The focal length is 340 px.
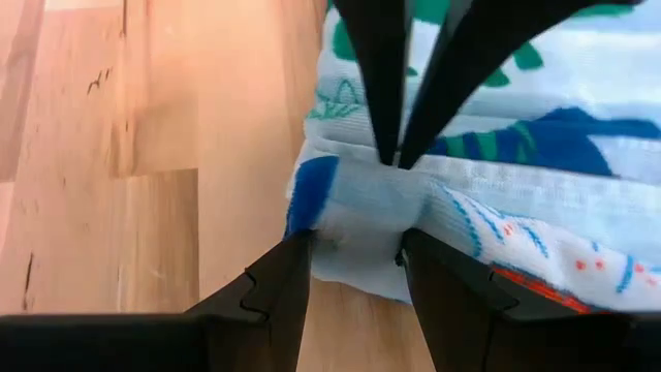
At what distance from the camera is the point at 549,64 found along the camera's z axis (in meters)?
0.165

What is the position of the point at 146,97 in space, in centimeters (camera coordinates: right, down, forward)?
(-9.9, -4.8, 17.9)

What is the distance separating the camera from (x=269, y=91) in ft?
0.592

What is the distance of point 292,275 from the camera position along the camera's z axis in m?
0.072

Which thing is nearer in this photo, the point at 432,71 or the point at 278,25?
the point at 432,71

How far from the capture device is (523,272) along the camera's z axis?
11.5cm

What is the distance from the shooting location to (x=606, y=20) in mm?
172

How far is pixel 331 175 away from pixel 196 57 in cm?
12.4

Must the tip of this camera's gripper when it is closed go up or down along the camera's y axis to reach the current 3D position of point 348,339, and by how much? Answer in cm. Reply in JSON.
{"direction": "down", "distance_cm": 4.7}

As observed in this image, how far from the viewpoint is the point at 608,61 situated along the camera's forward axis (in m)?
0.165

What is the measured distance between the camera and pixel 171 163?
167 mm

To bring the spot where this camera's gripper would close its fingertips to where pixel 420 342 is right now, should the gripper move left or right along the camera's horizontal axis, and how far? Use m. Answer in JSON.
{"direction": "right", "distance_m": 0.028}

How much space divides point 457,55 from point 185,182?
133 millimetres

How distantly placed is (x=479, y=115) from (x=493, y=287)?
0.376ft

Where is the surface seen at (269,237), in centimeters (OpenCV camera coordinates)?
(-2.9, 2.3, 15.6)

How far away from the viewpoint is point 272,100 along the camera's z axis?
17.8 centimetres

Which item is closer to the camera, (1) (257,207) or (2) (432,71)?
(2) (432,71)

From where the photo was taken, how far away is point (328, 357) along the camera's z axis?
0.142 meters

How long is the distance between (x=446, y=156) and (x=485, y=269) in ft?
0.284

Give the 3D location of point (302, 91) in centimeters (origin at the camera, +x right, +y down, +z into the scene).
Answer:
(-1.5, -5.1, 18.0)

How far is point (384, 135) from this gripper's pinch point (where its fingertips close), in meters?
0.039

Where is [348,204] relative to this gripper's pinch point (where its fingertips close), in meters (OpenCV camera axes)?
(-0.004, -0.013, 0.006)

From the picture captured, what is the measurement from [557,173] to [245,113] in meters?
0.154

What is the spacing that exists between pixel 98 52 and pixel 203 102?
7.2 cm
